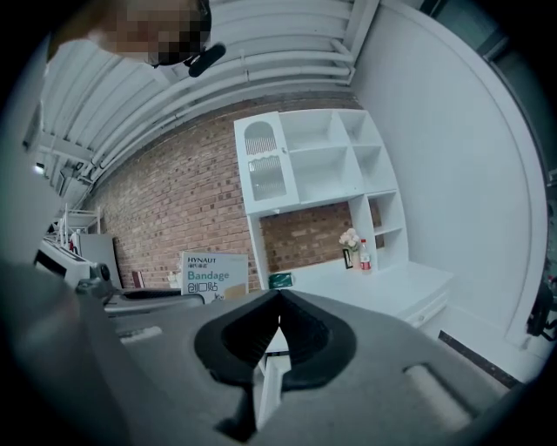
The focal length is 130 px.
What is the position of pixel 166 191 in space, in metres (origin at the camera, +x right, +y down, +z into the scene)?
(-1.154, -0.326, 1.094)

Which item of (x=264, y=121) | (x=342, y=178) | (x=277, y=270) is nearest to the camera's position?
(x=264, y=121)

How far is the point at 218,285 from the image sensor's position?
149mm

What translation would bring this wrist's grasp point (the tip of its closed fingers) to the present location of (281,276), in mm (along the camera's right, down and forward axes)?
(28, 322, 767)

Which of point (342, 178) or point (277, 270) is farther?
point (277, 270)

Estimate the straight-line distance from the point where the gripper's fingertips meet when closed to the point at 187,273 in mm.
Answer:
104

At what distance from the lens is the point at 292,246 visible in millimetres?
1036

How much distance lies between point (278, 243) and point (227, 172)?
0.76 metres

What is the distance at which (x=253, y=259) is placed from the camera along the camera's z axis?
3.433 feet

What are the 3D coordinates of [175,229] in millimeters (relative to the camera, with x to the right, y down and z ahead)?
(-995, 65, 1075)

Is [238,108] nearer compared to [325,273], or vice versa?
[325,273]

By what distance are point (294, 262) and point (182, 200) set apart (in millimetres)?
1179

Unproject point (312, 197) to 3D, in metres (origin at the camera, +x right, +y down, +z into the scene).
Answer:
(0.256, -0.194, 0.972)

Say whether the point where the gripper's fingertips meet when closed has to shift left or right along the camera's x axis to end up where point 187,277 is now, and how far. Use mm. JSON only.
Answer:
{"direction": "left", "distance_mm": 100}

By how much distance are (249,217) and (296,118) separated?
2.590 feet

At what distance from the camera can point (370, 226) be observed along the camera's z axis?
0.72 metres

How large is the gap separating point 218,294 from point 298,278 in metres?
0.89

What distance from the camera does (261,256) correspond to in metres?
0.83

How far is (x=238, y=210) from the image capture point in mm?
1062

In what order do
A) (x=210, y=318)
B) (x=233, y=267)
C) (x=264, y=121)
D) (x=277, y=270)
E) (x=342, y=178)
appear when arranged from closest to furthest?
(x=210, y=318) < (x=233, y=267) < (x=264, y=121) < (x=342, y=178) < (x=277, y=270)

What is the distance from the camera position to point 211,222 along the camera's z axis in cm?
106.5

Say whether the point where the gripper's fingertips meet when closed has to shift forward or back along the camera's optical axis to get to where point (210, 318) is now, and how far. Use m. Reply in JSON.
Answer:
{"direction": "back", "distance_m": 0.052}

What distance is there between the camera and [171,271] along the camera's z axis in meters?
1.06

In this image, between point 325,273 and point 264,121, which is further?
point 325,273

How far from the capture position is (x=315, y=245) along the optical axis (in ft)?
3.38

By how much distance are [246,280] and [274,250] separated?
876 mm

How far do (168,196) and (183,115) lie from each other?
0.97m
